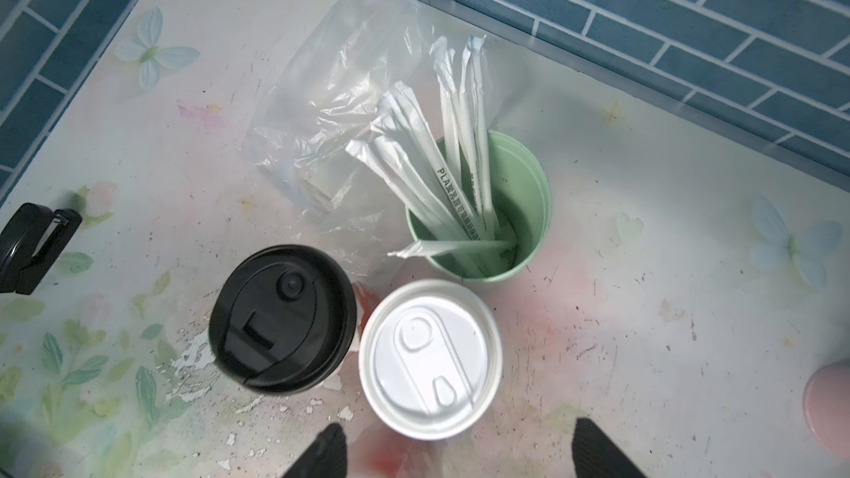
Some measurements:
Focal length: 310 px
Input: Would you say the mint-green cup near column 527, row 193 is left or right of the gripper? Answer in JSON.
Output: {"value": "right"}
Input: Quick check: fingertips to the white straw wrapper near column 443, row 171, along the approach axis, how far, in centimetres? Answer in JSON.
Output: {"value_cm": 16.9}
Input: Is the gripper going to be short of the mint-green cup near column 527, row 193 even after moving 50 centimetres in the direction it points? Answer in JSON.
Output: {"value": false}
